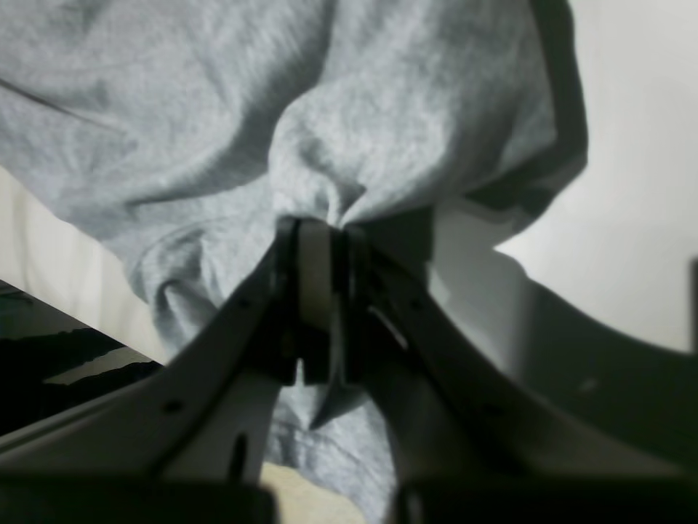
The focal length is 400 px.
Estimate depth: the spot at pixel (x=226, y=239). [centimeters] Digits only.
15.5

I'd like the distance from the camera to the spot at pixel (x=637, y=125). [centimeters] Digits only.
11.3

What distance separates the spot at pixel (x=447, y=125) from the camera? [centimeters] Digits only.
9.7

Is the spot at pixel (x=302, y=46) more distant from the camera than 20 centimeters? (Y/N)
N

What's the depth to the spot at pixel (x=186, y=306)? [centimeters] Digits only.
15.9

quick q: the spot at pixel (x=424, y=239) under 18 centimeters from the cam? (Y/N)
Y

